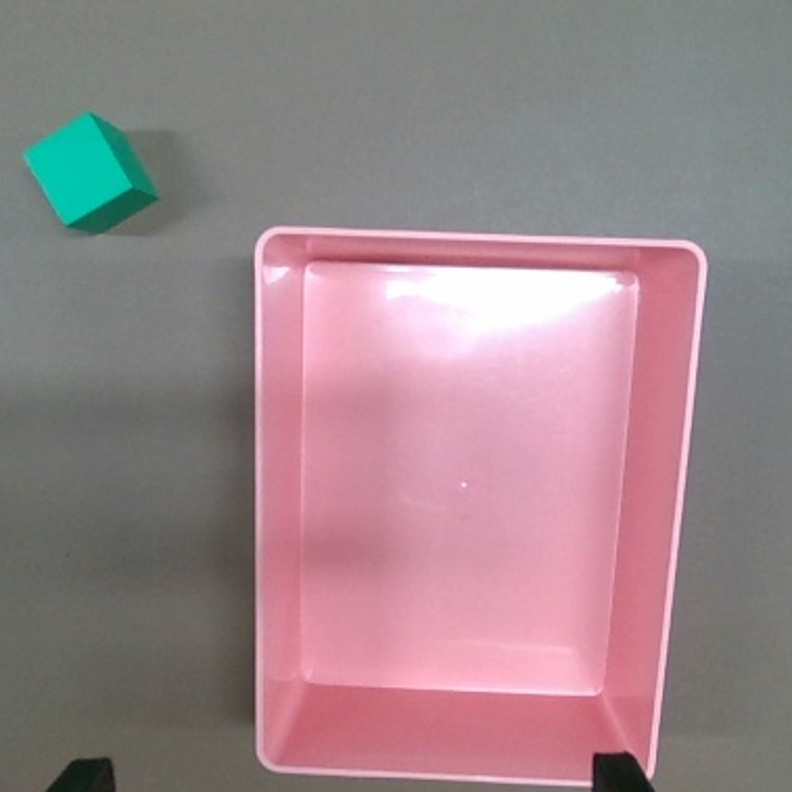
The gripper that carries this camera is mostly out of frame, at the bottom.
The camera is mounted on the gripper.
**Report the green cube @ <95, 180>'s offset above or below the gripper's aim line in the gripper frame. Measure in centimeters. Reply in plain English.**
The TCP, moving up or down in the gripper's own frame to center on the green cube @ <95, 180>, needs to go 19.2 centimeters up.

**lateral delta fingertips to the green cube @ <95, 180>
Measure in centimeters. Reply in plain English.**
In the left-right direction, the green cube @ <95, 180> is displaced from the claw by 16.9 centimeters left.

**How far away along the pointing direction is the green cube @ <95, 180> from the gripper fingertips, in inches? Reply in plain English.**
Along the gripper's pointing direction, the green cube @ <95, 180> lies ahead of the fingertips by 13.0 inches.

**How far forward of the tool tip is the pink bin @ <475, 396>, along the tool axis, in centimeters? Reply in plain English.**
The forward distance from the fingertips along the gripper's axis to the pink bin @ <475, 396> is 38.5 centimeters.

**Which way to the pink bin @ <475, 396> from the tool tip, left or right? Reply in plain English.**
Horizontally, the pink bin @ <475, 396> is offset from the gripper to the right.

